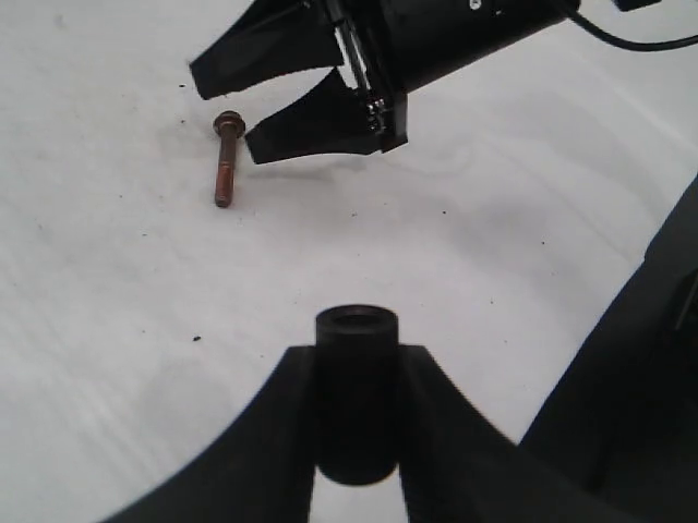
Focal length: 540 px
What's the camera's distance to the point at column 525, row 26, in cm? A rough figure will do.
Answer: Approximately 25 cm.
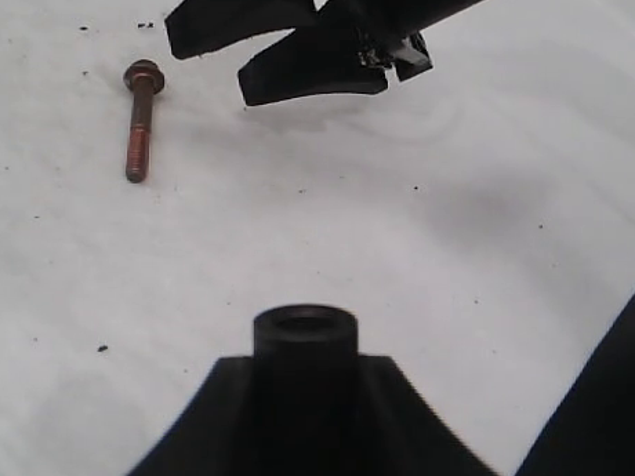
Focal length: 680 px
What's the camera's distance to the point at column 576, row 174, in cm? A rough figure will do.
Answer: Approximately 48 cm.
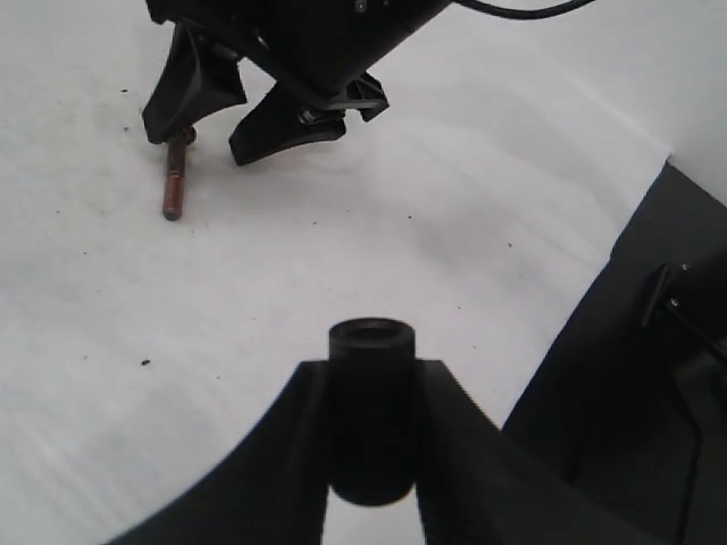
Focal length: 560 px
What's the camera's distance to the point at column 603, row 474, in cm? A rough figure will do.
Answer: Approximately 31 cm.
